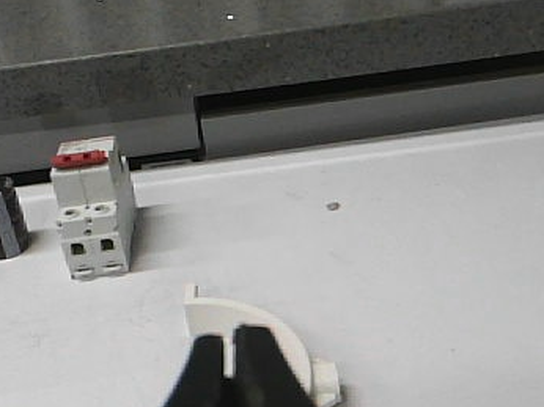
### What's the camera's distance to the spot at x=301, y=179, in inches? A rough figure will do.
21 inches

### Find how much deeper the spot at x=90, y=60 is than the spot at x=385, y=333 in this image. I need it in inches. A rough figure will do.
5 inches

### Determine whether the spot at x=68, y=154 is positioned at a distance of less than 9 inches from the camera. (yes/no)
no

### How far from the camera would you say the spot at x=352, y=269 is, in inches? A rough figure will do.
17 inches

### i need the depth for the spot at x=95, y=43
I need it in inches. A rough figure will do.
21 inches

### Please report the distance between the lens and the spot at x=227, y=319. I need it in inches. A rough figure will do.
15 inches

